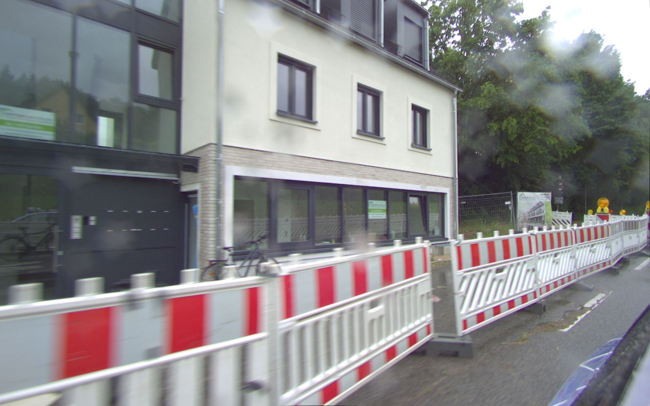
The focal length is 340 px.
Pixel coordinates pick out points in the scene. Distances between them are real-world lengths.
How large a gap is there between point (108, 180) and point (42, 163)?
3.38 feet

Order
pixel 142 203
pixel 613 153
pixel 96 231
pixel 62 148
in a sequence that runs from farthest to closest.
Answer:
1. pixel 613 153
2. pixel 142 203
3. pixel 96 231
4. pixel 62 148

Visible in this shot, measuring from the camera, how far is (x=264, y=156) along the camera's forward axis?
6961mm

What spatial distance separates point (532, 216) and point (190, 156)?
587 inches

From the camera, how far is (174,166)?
7.42 metres

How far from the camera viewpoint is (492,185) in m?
20.3

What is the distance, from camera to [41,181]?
24.8ft

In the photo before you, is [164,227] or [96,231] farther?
[164,227]

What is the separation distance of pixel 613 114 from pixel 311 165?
75.3 feet

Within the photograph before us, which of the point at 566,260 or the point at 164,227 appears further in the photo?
the point at 164,227

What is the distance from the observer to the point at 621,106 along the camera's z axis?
20.3 meters

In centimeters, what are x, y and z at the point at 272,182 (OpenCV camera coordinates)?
(-105, -35, 726)

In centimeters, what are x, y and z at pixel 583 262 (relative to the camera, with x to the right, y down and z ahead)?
(496, 115, 634)

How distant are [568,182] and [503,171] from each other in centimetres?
529

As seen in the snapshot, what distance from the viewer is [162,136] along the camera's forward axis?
733cm

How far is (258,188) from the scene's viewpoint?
950cm

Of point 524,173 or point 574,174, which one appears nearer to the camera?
point 524,173

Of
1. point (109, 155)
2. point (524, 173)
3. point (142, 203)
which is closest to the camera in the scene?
point (109, 155)

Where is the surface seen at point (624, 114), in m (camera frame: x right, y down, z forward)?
(18.87, -5.09, 20.90)

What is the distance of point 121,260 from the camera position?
6726mm

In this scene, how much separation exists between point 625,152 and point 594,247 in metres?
20.8

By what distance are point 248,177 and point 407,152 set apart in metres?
5.50

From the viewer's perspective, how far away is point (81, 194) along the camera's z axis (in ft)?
20.7
